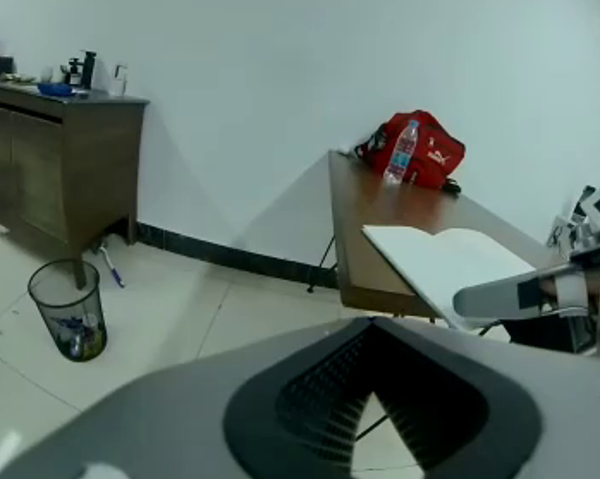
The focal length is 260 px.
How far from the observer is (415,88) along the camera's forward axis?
37.01 inches

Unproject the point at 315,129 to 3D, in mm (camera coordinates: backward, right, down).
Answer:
(-1073, 56, -480)

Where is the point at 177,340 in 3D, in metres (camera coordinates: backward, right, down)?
(-1.013, -0.487, 0.403)

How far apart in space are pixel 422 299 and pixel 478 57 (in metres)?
1.268

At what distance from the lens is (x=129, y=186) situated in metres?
1.199

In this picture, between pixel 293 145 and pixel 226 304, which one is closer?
pixel 293 145

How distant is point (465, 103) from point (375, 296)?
1.182 meters

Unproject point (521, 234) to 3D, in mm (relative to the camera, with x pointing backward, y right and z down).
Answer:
(-578, 629, 7)

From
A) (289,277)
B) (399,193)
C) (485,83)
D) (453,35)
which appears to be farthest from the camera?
(289,277)

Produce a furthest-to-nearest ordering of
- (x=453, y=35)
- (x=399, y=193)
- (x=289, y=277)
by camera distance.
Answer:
1. (x=289, y=277)
2. (x=453, y=35)
3. (x=399, y=193)

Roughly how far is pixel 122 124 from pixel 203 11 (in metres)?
0.599

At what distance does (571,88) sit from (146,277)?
2.489 metres

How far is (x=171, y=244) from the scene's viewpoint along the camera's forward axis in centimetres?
139.9

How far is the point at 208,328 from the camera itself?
3.594ft

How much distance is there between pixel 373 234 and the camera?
366 mm

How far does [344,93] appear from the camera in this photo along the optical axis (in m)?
0.989

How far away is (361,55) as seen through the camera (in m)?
0.906

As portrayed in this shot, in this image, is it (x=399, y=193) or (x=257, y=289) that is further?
(x=257, y=289)

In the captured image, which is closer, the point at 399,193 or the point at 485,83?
the point at 399,193

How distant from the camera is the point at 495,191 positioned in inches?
43.89

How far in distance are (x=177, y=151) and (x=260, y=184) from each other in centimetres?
42.7

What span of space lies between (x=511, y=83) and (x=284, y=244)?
1433 millimetres

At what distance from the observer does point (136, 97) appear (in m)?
1.070
